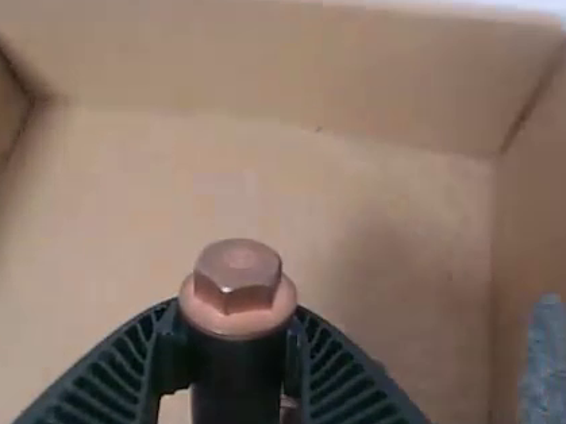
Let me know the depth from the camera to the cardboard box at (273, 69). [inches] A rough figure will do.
8 in
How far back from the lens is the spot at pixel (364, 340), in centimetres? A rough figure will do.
20 cm
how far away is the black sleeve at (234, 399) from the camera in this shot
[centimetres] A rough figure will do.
12 cm
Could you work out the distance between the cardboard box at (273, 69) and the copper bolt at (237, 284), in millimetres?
117 mm
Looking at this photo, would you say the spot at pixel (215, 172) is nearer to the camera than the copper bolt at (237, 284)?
No
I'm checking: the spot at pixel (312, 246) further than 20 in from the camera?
No
